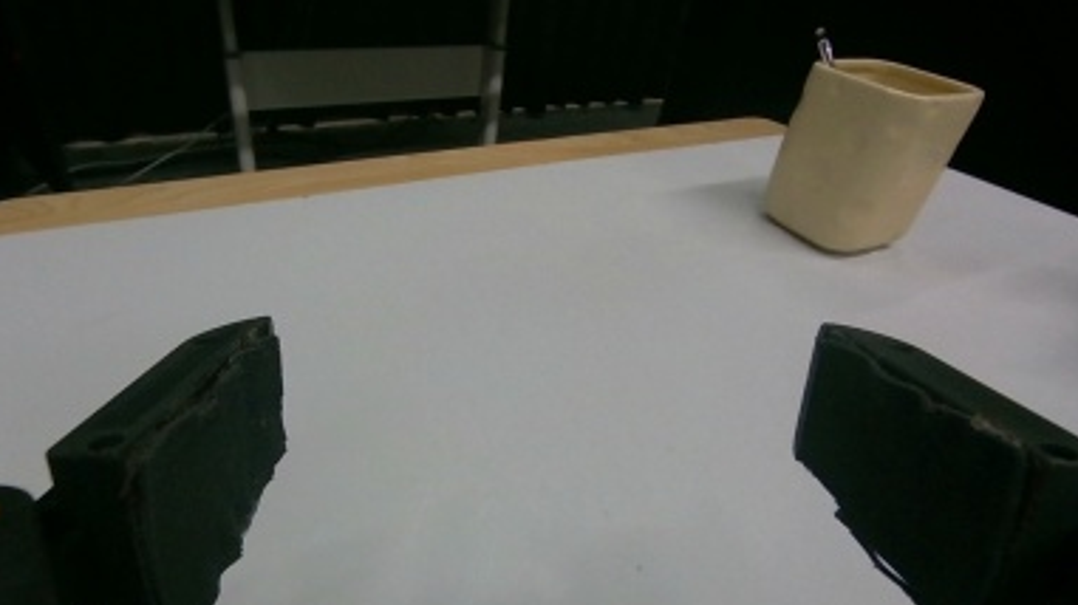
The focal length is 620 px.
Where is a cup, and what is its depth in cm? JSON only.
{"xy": [870, 154], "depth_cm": 38.1}
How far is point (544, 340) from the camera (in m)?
0.316
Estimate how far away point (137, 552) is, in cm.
6.4
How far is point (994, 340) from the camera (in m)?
0.359
